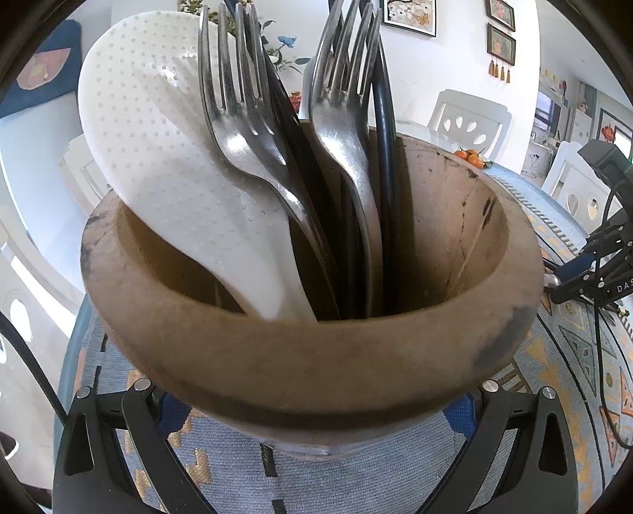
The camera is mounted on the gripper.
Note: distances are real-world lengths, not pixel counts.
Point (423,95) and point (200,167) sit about 116.7 centimetres from each other.
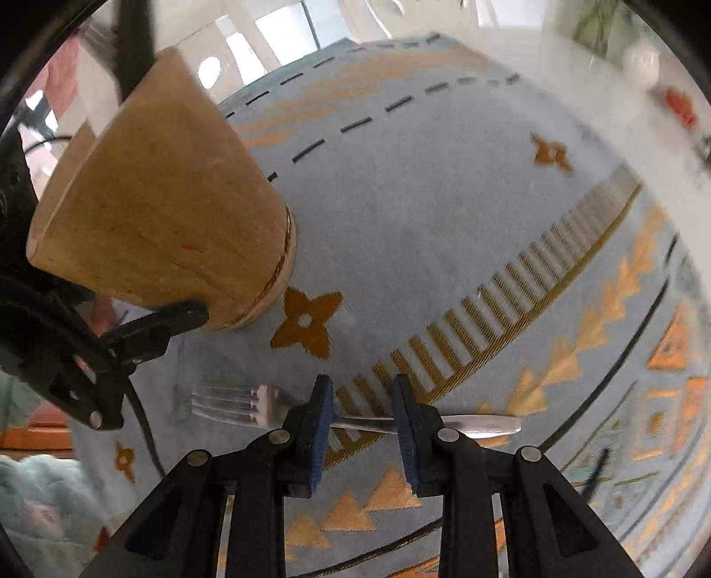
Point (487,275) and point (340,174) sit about 10.5 centimetres from each other.
